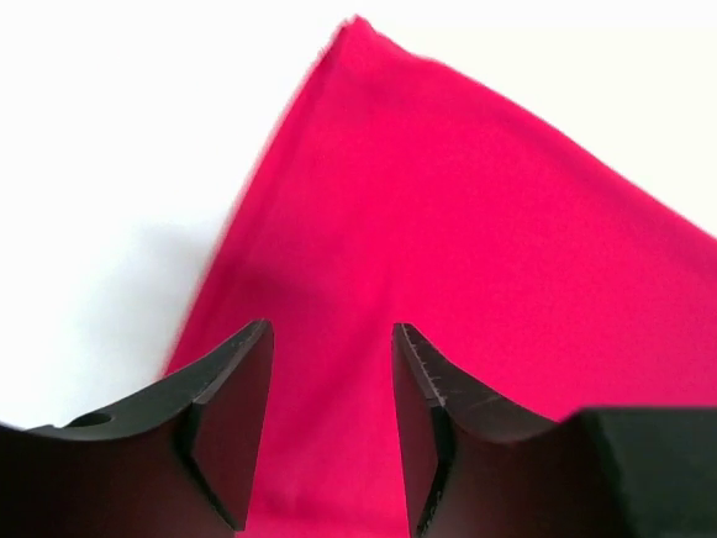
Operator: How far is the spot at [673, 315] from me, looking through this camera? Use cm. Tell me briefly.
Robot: Seen from the camera, the spot at [673, 315] lies at a depth of 28.3cm.
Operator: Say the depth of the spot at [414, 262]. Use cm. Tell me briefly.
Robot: Along the camera's viewing axis, the spot at [414, 262] is 25.3cm out.
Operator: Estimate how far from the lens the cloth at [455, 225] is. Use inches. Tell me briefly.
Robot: The cloth at [455, 225] sits 9.9in from the camera.
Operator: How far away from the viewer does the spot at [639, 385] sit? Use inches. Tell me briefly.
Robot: The camera sees the spot at [639, 385] at a depth of 11.5in.
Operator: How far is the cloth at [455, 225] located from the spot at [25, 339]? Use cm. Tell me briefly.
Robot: The distance separating the cloth at [455, 225] and the spot at [25, 339] is roughly 22.7cm.
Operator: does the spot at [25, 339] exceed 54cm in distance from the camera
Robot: nope
